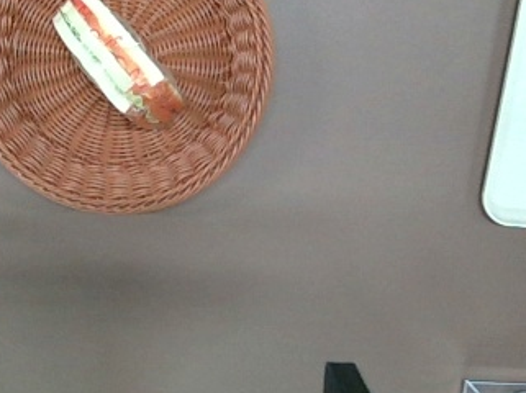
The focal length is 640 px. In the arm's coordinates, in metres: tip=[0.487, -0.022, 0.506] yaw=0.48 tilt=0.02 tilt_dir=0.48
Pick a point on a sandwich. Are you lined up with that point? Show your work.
Sandwich: pixel (118, 58)
Where the gripper would land: (164, 140)
Error right in the image ≈ -0.036 m
Error up in the image ≈ 0.083 m
Image right, in the arm's axes = (cos(yaw), sin(yaw)) = (cos(0.48), sin(0.48)) = (0.887, 0.462)
Image up, in the arm's axes = (-sin(yaw), cos(yaw)) = (-0.462, 0.887)
Move = error right × image right + error up × image up = -0.036 × (0.887, 0.462) + 0.083 × (-0.462, 0.887) = (-0.070, 0.057) m
Goal = tip + move = (0.487, -0.022) + (-0.070, 0.057) = (0.417, 0.035) m
Length of the move = √((-0.070)² + 0.057²) = 0.090 m
Lined up (within 0.02 m)? 0.090 ≥ 0.02, so no
